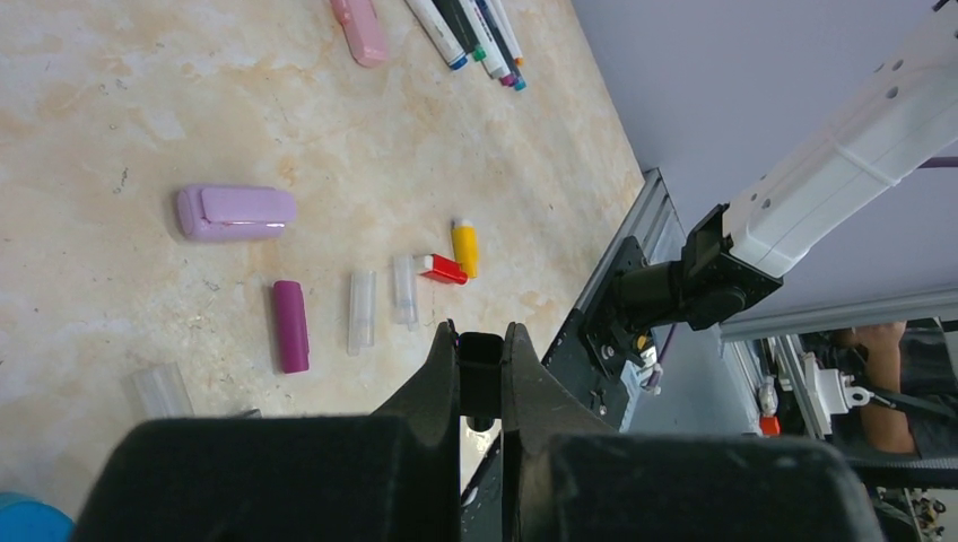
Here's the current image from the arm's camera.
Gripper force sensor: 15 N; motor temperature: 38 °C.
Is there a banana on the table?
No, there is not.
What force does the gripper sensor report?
The gripper force sensor reports 15 N.
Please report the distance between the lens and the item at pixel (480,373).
12.1cm.
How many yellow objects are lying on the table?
There is one yellow object on the table.
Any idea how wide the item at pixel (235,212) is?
2.4cm.
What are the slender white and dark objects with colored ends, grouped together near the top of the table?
They are marker pens.
